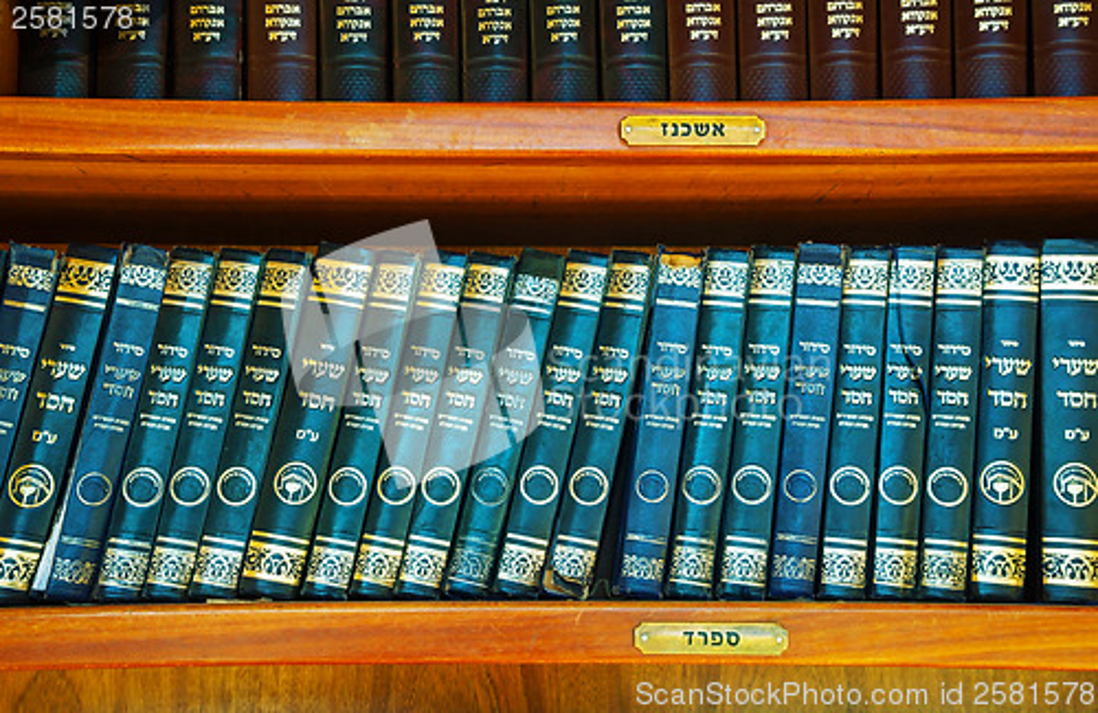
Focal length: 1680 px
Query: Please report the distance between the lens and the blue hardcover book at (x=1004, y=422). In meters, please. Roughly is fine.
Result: 1.04 m from the camera.
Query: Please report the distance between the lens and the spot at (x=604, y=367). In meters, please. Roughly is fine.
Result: 1.06 m from the camera.
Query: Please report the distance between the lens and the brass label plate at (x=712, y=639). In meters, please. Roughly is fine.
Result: 1.00 m from the camera.
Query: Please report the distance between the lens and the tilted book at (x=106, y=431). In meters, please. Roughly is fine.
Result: 1.04 m from the camera.
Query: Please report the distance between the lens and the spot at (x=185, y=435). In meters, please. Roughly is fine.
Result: 1.04 m from the camera.
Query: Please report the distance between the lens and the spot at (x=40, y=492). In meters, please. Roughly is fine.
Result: 1.03 m from the camera.
